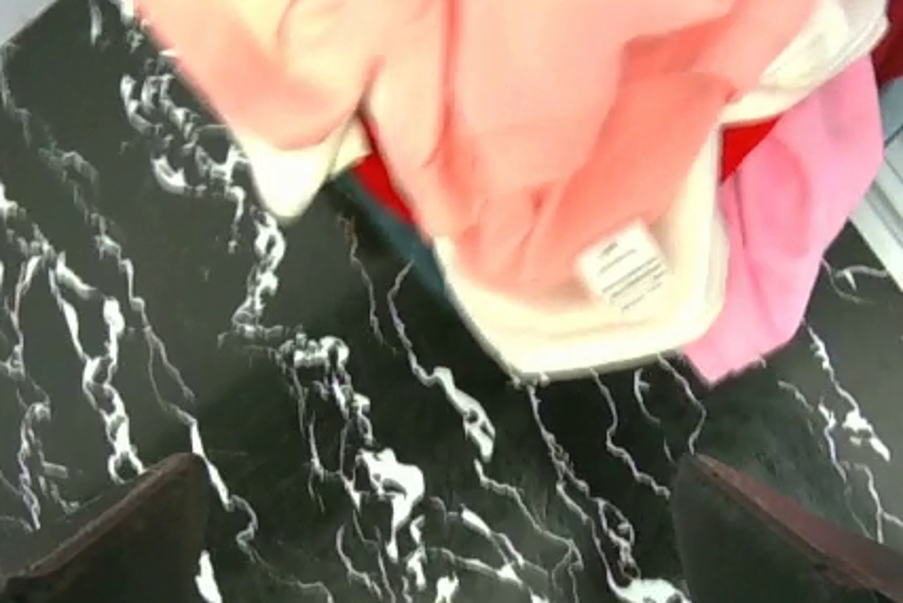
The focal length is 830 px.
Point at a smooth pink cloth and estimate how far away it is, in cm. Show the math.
Location: (791, 195)
Endpoints: (700, 374), (858, 62)
Apparent size = sqrt((858 - 700)^2 + (374 - 62)^2) = 350 px
True size: about 12.8 cm
Depth = focal length * true size / apparent size = 830 * 12.8 / 350 = 30.4 cm
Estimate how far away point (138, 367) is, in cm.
47.5
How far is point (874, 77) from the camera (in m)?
0.31
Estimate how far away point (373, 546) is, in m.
0.44
